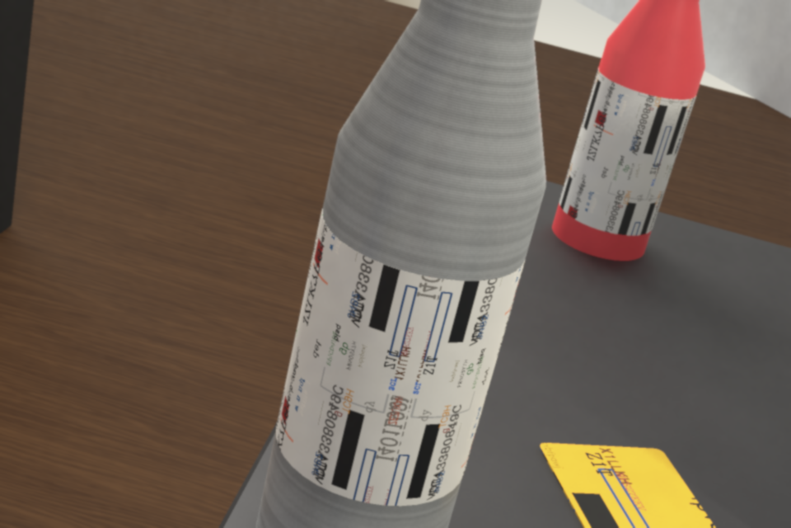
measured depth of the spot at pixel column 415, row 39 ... 342 millimeters
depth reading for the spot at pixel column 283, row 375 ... 2320 millimeters
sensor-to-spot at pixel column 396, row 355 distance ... 358 millimeters
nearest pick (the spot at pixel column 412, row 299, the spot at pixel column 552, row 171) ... The spot at pixel column 412, row 299
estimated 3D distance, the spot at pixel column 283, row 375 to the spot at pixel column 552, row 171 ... 1515 millimeters
